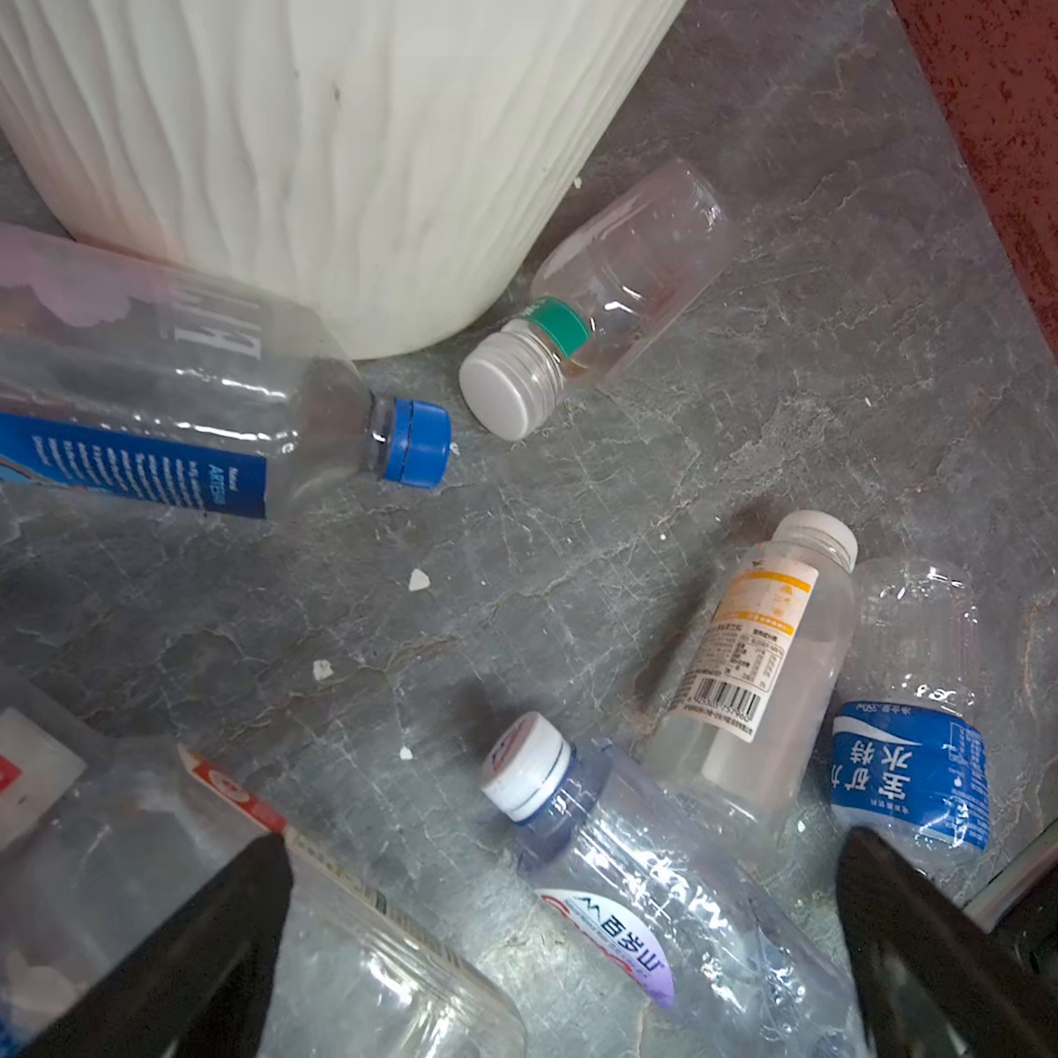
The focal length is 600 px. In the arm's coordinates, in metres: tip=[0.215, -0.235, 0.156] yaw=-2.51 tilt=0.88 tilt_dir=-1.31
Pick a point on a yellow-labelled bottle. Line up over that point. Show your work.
Yellow-labelled bottle: pixel (748, 659)
Going straight down, the gripper lands at: (395, 802)
Gap right in the picture ≈ 0.130 m
Gap up in the picture ≈ 0.049 m
Picture right, in the arm's axes = (cos(yaw), sin(yaw)) = (cos(-2.51), sin(-2.51)) = (-0.807, -0.590)
Picture up, in the arm's axes = (-sin(yaw), cos(yaw)) = (0.590, -0.807)
Move = gap right * picture right + gap up * picture up = 0.130 * (-0.807, -0.590) + 0.049 * (0.590, -0.807) = (-0.076, -0.116) m
Target = tip + move = (0.215, -0.235) + (-0.076, -0.116) = (0.139, -0.351) m
Length of the move = sqrt((-0.076)^2 + (-0.116)^2) = 0.139 m
Lined up to begin with (within 0.02 m)? 0.139 >= 0.02, so no
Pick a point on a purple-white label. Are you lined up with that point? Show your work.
Purple-white label: pixel (620, 937)
Going straight down, the gripper lands at: (395, 802)
Gap right in the picture ≈ 0.068 m
Gap up in the picture ≈ -0.039 m
Picture right, in the arm's axes = (cos(yaw), sin(yaw)) = (cos(-2.51), sin(-2.51)) = (-0.807, -0.590)
Picture up, in the arm's axes = (-sin(yaw), cos(yaw)) = (0.590, -0.807)
Move = gap right * picture right + gap up * picture up = 0.068 * (-0.807, -0.590) + (-0.039) * (0.590, -0.807) = (-0.078, -0.009) m
Target = tip + move = (0.215, -0.235) + (-0.078, -0.009) = (0.137, -0.244) m
Length of the move = sqrt((-0.078)^2 + (-0.009)^2) = 0.079 m
Lined up (within 0.02 m)? 0.079 >= 0.02, so no
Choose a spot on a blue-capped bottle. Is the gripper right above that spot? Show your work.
Blue-capped bottle: pixel (90, 404)
Going straight down, the gripper lands at: (395, 802)
Gap right in the picture ≈ -0.101 m
Gap up in the picture ≈ 0.100 m
Picture right, in the arm's axes = (cos(yaw), sin(yaw)) = (cos(-2.51), sin(-2.51)) = (-0.807, -0.590)
Picture up, in the arm's axes = (-sin(yaw), cos(yaw)) = (0.590, -0.807)
Move = gap right * picture right + gap up * picture up = -0.101 * (-0.807, -0.590) + 0.100 * (0.590, -0.807) = (0.141, -0.021) m
Target = tip + move = (0.215, -0.235) + (0.141, -0.021) = (0.356, -0.256) m
Length of the move = sqrt(0.141^2 + (-0.021)^2) = 0.143 m
Lined up (within 0.02 m)? 0.143 >= 0.02, so no
